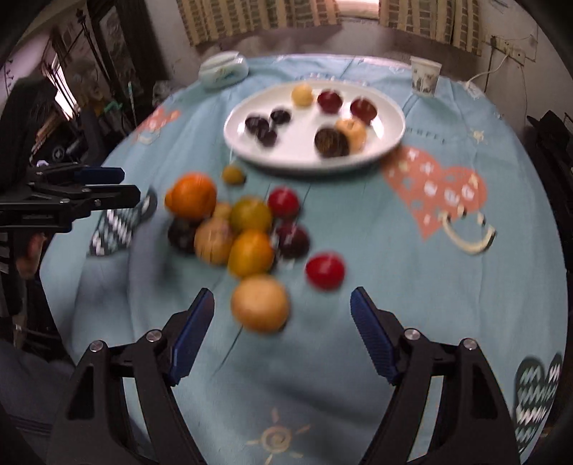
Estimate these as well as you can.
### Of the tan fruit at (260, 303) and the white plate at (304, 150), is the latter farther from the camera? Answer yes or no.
Yes

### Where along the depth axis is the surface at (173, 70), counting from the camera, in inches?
45.0 in

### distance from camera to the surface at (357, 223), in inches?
8.0 in

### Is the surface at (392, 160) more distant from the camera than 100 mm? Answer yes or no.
Yes

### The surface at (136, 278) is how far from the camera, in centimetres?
20.3 cm

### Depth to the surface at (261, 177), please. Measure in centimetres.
25.5 cm

